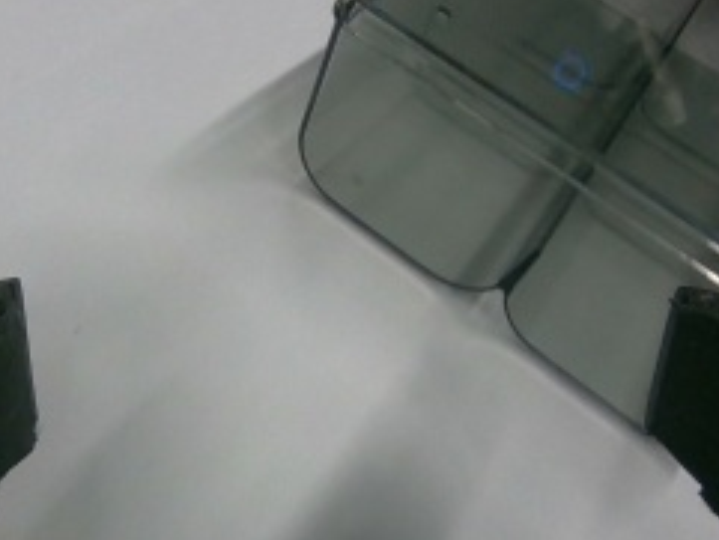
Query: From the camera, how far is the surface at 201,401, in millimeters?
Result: Roughly 123 mm.
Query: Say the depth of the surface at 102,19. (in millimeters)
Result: Roughly 178 mm.
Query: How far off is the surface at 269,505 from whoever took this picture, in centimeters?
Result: Roughly 11.7 cm.
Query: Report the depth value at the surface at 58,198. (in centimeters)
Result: Roughly 13.8 cm.
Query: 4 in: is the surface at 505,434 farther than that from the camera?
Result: Yep.
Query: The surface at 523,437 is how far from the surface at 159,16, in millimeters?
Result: Roughly 152 mm.
